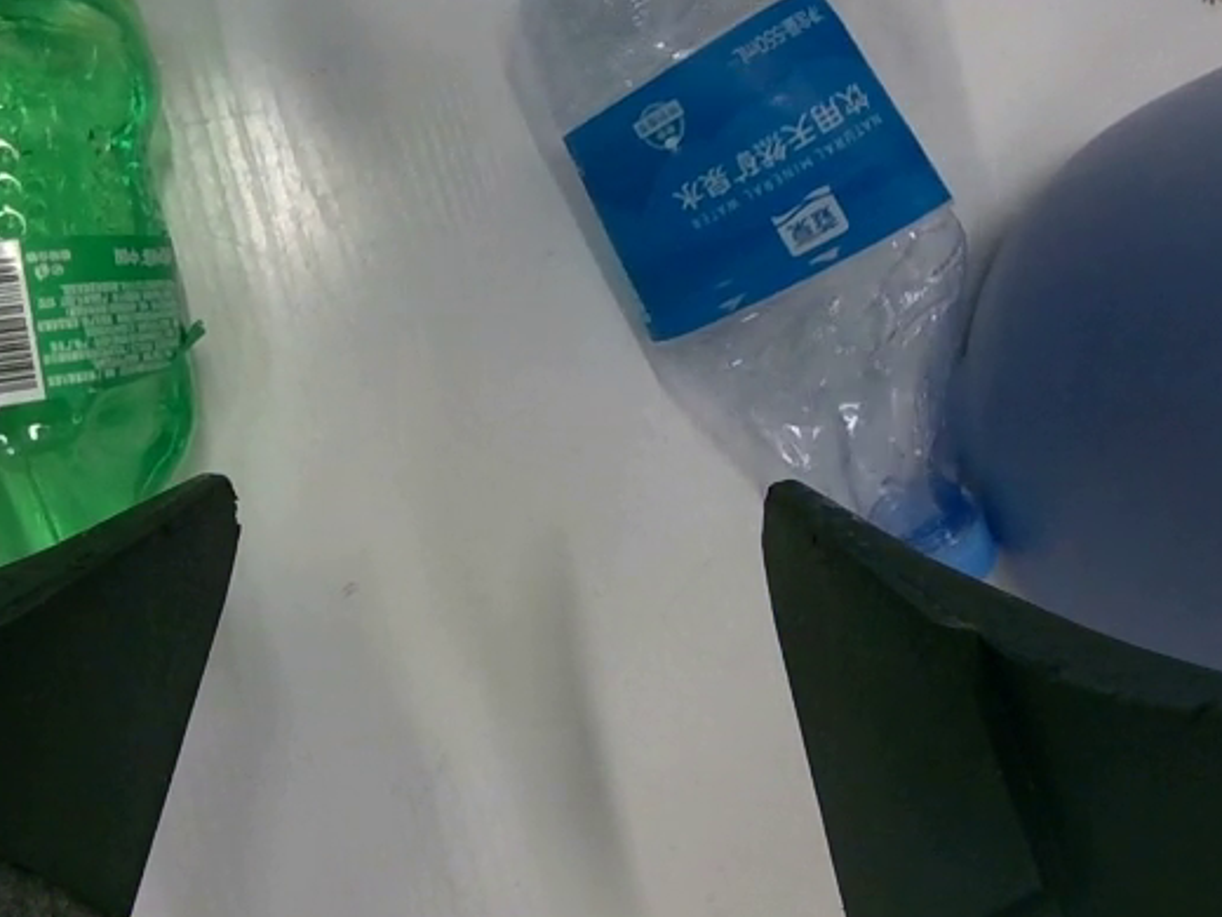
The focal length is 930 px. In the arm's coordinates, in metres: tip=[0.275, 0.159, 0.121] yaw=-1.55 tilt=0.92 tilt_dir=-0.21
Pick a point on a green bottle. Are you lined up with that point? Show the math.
Green bottle: at (17, 288)
Where the gripper would land if it went straight down: (397, 457)
Gap right in the picture: about -0.081 m
Gap up in the picture: about 0.037 m
Picture right, in the arm's axes = (cos(yaw), sin(yaw)) = (cos(-1.55), sin(-1.55)) = (0.021, -1.000)
Picture up, in the arm's axes = (-sin(yaw), cos(yaw)) = (1.000, 0.021)
Move = gap right * picture right + gap up * picture up = -0.081 * (0.021, -1.000) + 0.037 * (1.000, 0.021) = (0.035, 0.082) m
Target = tip + move = (0.275, 0.159) + (0.035, 0.082) = (0.310, 0.241) m
Length of the move = sqrt(0.035^2 + 0.082^2) = 0.089 m
Lined up (within 0.02 m)? 0.089 >= 0.02, so no
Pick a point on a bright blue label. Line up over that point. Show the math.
Bright blue label: at (762, 163)
Where the gripper would land if it went straight down: (397, 457)
Gap right in the picture: about 0.082 m
Gap up in the picture: about 0.074 m
Picture right, in the arm's axes = (cos(yaw), sin(yaw)) = (cos(-1.55), sin(-1.55)) = (0.021, -1.000)
Picture up, in the arm's axes = (-sin(yaw), cos(yaw)) = (1.000, 0.021)
Move = gap right * picture right + gap up * picture up = 0.082 * (0.021, -1.000) + 0.074 * (1.000, 0.021) = (0.076, -0.080) m
Target = tip + move = (0.275, 0.159) + (0.076, -0.080) = (0.351, 0.079) m
Length of the move = sqrt(0.076^2 + (-0.080)^2) = 0.110 m
Lined up before moving (within 0.02 m)? 0.110 >= 0.02, so no
